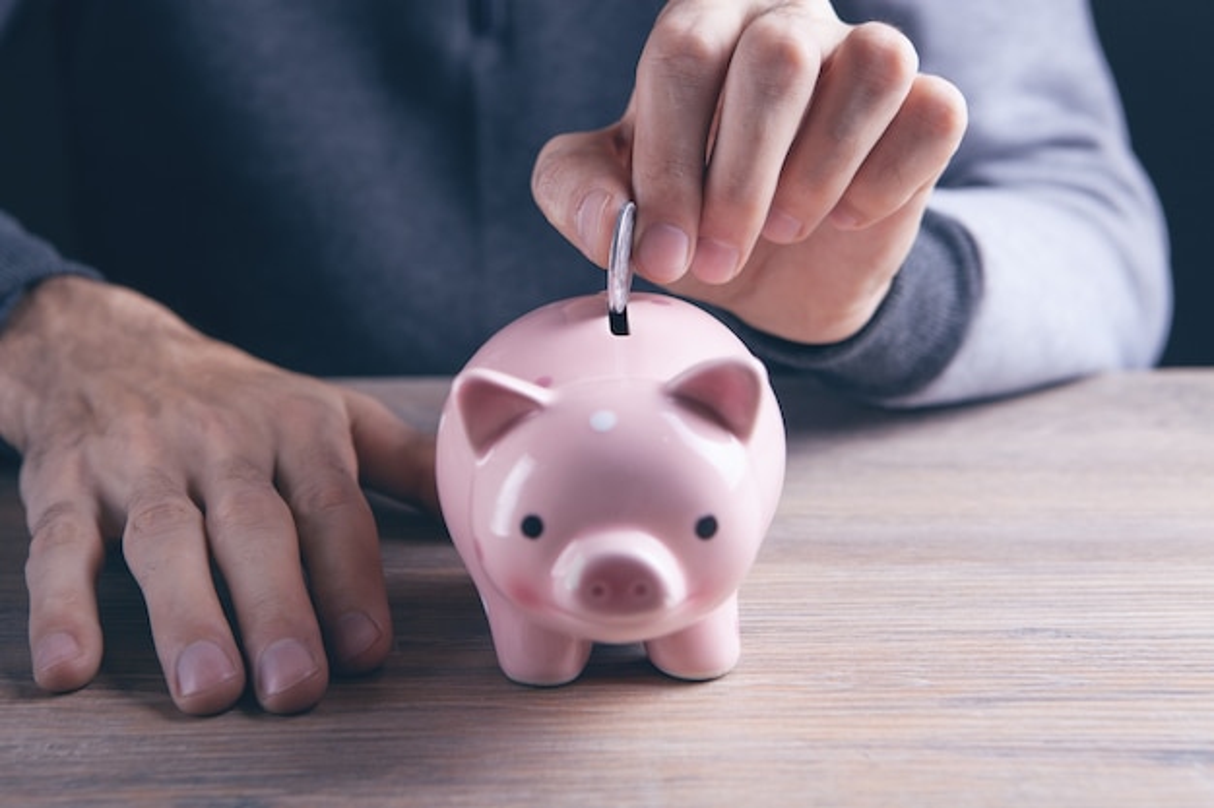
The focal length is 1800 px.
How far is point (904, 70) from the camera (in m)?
0.508
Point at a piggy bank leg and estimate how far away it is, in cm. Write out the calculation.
Pixel: (532, 648)
Endpoints: (485, 613), (576, 675)
Size in pixels = √((576 − 485)² + (675 − 613)²) = 110 px
Actual size ≈ 2.9 cm
Distance = focal length × actual size ÷ size in pixels = 1800 × 2.9 ÷ 110 = 47.5 cm
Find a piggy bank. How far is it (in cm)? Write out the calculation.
Pixel: (611, 485)
Endpoints: (576, 675), (635, 295)
Size in pixels = √((635 − 576)² + (675 − 295)²) = 385 px
Actual size ≈ 9.5 cm
Distance = focal length × actual size ÷ size in pixels = 1800 × 9.5 ÷ 385 = 44.4 cm
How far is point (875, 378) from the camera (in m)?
0.657
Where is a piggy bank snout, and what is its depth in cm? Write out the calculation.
Pixel: (619, 576)
Endpoints: (553, 574), (683, 578)
Size in pixels = √((683 − 553)² + (578 − 574)²) = 130 px
Actual size ≈ 3.1 cm
Distance = focal length × actual size ÷ size in pixels = 1800 × 3.1 ÷ 130 = 42.9 cm
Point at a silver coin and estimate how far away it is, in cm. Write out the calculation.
Pixel: (621, 270)
Endpoints: (617, 334), (627, 202)
Size in pixels = √((627 − 617)² + (334 − 202)²) = 132 px
Actual size ≈ 3.5 cm
Distance = focal length × actual size ÷ size in pixels = 1800 × 3.5 ÷ 132 = 47.7 cm
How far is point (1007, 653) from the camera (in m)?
0.491
